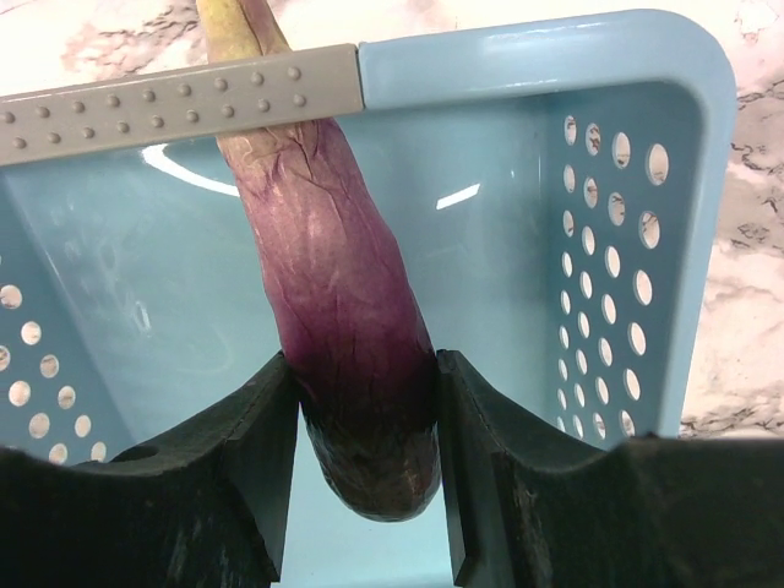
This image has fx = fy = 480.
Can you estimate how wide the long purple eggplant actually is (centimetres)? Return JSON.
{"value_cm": 3.4}
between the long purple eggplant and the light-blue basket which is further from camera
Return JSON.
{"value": "light-blue basket"}
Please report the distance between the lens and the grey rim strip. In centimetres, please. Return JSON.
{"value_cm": 9.8}
